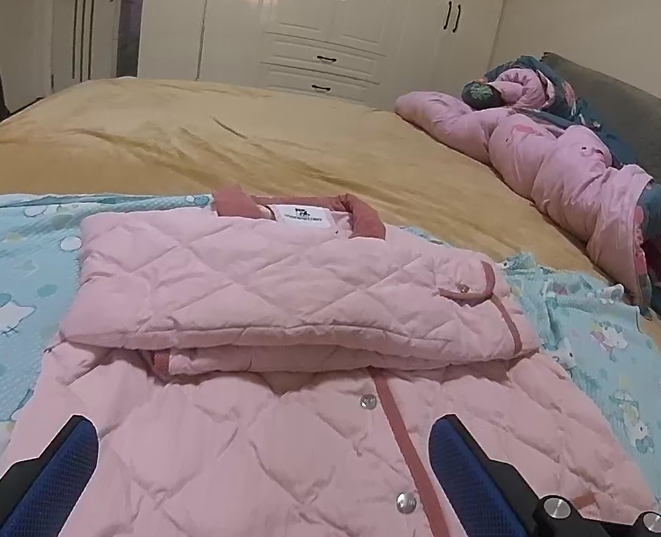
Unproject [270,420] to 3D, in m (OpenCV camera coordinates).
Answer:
(-0.042, 0.110, 0.279)

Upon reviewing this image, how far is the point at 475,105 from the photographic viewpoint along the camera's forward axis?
1483 millimetres

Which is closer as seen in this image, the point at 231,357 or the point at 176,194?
the point at 231,357

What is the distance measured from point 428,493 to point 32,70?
11.431 ft

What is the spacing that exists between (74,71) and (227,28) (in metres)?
1.263

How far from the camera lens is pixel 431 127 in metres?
1.524

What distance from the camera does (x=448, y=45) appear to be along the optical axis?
2457 millimetres

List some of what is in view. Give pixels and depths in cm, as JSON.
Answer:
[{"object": "dark pink collar", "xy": [366, 218], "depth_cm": 55.9}, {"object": "tan bedspread", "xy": [229, 140], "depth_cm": 86.6}, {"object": "pink quilted jacket", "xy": [262, 484], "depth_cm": 23.0}, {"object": "rumpled pink duvet", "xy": [560, 166], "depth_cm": 96.7}]

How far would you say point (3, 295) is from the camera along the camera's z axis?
0.321 meters

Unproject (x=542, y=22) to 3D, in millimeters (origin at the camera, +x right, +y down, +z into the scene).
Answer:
(1428, -1586, 2014)

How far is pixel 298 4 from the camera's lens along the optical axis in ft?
7.051

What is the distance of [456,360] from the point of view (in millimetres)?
367

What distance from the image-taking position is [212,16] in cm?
208.5

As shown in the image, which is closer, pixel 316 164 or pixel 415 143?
pixel 316 164

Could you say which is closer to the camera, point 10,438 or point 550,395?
point 10,438

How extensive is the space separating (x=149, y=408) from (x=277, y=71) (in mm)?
2534

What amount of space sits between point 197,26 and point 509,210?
213.1 cm

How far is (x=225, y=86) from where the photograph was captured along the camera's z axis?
4.903 feet
